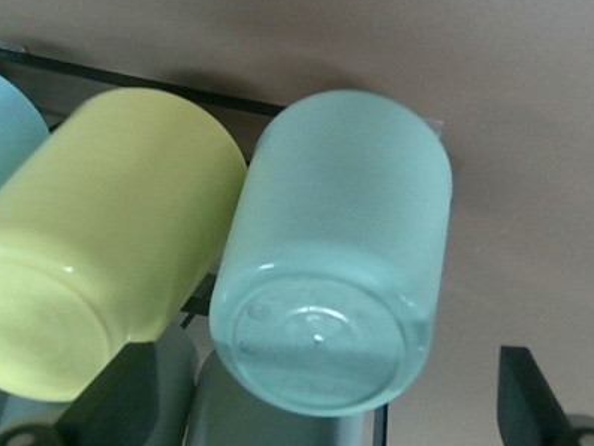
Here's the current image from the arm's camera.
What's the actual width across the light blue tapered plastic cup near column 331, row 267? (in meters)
About 0.059 m
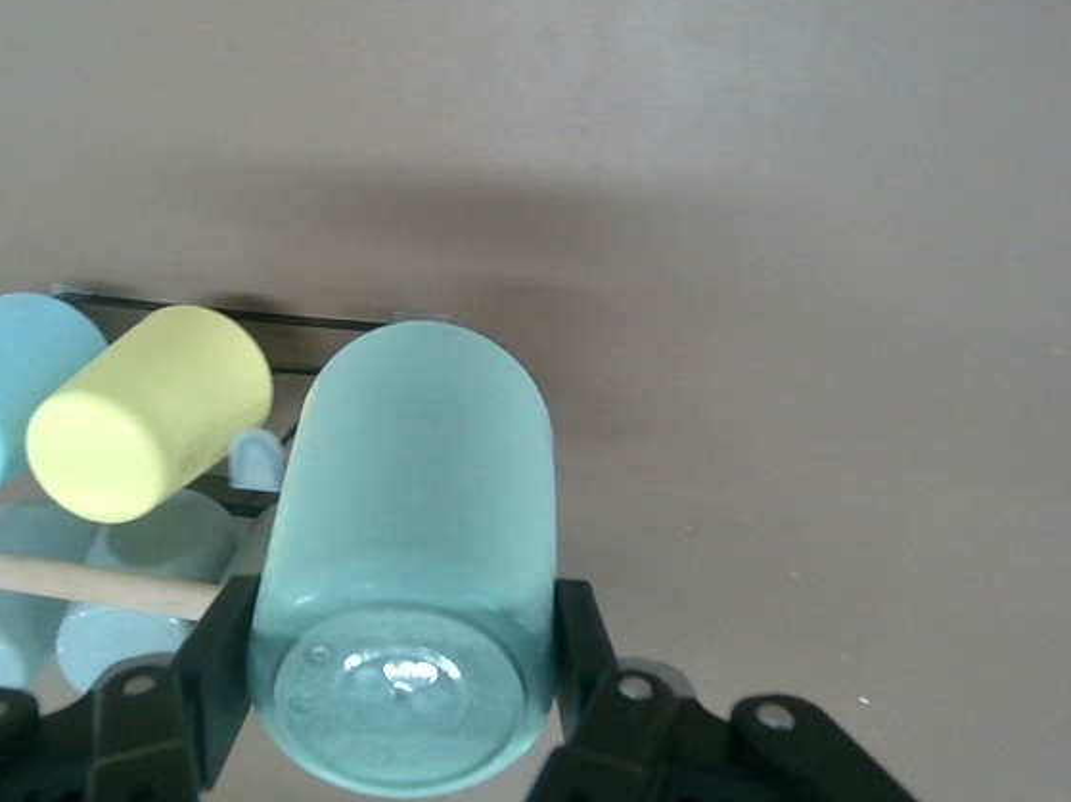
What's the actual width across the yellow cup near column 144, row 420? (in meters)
About 0.061 m
